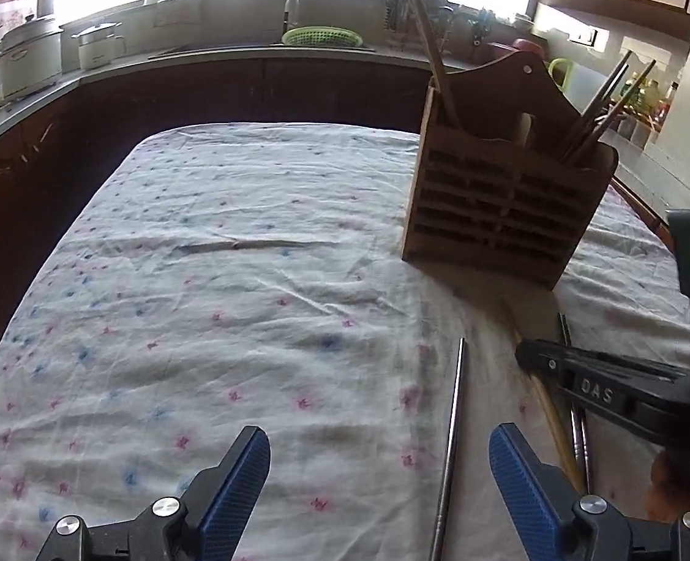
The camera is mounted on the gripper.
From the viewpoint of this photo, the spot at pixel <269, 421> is 7.9 in away.
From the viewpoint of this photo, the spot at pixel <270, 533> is 6.0 in away.
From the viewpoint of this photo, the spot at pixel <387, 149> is 20.5 in away.
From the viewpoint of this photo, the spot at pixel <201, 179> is 16.4 in away.
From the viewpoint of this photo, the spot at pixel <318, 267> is 12.2 in away.
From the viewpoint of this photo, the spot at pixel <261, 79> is 46.4 in away.
